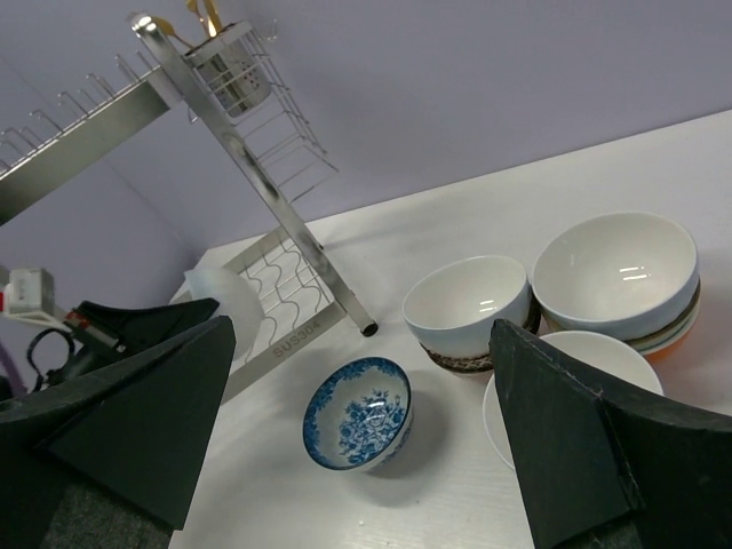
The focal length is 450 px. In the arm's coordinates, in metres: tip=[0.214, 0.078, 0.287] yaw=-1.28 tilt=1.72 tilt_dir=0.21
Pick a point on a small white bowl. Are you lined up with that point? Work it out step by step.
Small white bowl: at (453, 305)
Going straight down, the gripper lands: below the picture
Offset right in the picture: about -0.027 m
Offset up in the picture: about 0.221 m
Picture right, in the arm's axes = (cos(yaw), sin(yaw)) = (cos(-1.28), sin(-1.28)) = (0.287, -0.958)
Picture up, in the arm's axes = (-sin(yaw), cos(yaw)) = (0.958, 0.287)
Move = offset right * picture right + offset up * picture up = -0.027 * (0.287, -0.958) + 0.221 * (0.958, 0.287) = (0.204, 0.089) m
Target = tip + move = (0.214, 0.078) + (0.204, 0.089) = (0.418, 0.167) m
Length of the move = sqrt(0.204^2 + 0.089^2) = 0.223 m
Lined up (within 0.02 m)? 0.223 >= 0.02, so no
